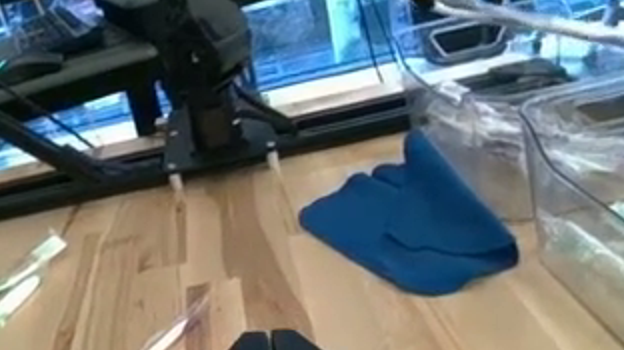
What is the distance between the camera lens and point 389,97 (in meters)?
0.770

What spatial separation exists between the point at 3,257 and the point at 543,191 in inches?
18.93

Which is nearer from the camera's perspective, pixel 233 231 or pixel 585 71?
pixel 233 231

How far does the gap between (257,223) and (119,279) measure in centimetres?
13.4

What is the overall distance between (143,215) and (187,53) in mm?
168

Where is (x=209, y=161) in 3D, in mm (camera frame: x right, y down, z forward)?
(-111, -15, 690)

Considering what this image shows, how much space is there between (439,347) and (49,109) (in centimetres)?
81.5

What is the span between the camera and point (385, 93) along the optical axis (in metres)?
0.818

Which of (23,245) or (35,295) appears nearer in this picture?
(35,295)

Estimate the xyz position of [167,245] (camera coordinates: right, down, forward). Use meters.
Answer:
(-0.131, 0.063, 0.572)

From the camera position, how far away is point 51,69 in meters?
1.038

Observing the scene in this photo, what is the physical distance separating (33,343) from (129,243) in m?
0.148

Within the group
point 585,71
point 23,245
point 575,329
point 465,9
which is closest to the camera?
point 575,329

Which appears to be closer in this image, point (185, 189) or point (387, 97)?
point (185, 189)

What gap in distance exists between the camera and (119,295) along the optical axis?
1.667 feet

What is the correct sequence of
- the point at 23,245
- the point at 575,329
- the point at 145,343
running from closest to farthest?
the point at 575,329
the point at 145,343
the point at 23,245

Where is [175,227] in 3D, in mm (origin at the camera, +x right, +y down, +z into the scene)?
(-130, 49, 604)

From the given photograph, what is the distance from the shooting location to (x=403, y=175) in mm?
615

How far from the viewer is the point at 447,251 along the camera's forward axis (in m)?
0.494

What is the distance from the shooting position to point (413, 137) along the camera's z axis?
633 millimetres

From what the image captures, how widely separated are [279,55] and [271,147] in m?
3.459

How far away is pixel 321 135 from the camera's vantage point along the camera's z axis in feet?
2.362

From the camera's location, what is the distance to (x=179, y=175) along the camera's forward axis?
0.683m
